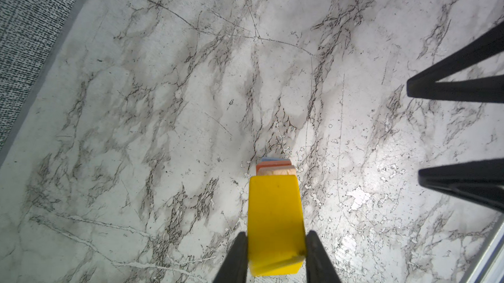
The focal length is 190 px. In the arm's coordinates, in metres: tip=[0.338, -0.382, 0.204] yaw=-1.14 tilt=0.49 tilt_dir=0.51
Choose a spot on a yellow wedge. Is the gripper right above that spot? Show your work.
Yellow wedge: pixel (274, 213)
Where the gripper would land: (271, 244)
Gap right in the image ≈ 0.002 m
Gap up in the image ≈ 0.011 m
Image right, in the arm's axes = (cos(yaw), sin(yaw)) = (cos(-1.14), sin(-1.14)) = (0.418, -0.909)
Image up, in the arm's axes = (-sin(yaw), cos(yaw)) = (0.909, 0.418)
Move = gap right · image right + gap up · image up = 0.002 · (0.418, -0.909) + 0.011 · (0.909, 0.418) = (0.011, 0.003) m
Goal = tip + move = (0.338, -0.382) + (0.011, 0.003) = (0.349, -0.379) m
Distance to move = √(0.011² + 0.003²) = 0.011 m
Lined up (within 0.02 m)? 0.011 < 0.02, so yes
